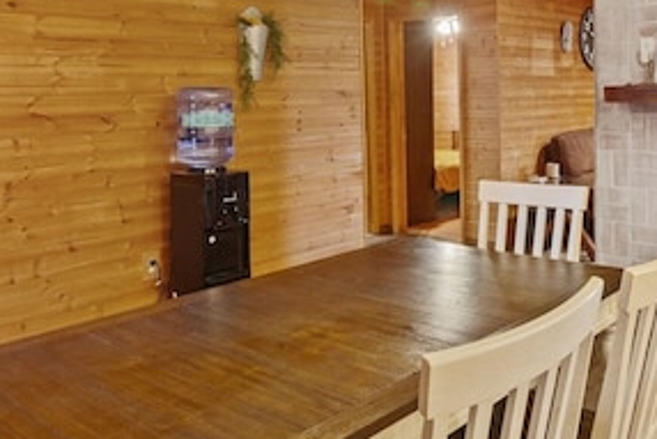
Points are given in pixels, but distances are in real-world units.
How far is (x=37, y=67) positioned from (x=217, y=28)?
0.94m

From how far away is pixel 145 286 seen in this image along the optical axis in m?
3.72

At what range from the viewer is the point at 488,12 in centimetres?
547

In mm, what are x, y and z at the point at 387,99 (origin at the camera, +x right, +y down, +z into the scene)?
(573, -1146, 6310)

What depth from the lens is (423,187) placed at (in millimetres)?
6794

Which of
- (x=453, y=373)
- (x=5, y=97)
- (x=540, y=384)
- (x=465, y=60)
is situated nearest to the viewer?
(x=453, y=373)

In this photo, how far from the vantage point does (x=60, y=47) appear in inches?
131

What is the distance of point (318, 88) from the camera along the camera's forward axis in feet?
14.2

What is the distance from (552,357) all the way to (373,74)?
5.48 metres

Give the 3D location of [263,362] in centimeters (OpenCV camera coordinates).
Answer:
(-13, 30, 158)

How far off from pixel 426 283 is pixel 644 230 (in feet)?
6.90

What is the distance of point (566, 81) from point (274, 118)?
3529mm

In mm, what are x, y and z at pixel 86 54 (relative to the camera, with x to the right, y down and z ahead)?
(-1131, -809, 3387)

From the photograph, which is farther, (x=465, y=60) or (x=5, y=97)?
(x=465, y=60)

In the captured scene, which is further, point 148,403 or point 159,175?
point 159,175

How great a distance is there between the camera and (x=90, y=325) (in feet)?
6.22

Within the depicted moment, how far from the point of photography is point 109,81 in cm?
347

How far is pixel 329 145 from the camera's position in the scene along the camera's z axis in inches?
175

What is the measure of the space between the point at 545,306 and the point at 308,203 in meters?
2.70

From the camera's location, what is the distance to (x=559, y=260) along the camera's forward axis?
2.22 metres

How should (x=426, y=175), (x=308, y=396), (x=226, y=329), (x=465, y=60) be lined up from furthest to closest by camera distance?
1. (x=426, y=175)
2. (x=465, y=60)
3. (x=226, y=329)
4. (x=308, y=396)

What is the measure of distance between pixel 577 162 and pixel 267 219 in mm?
3214

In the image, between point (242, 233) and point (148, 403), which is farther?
point (242, 233)
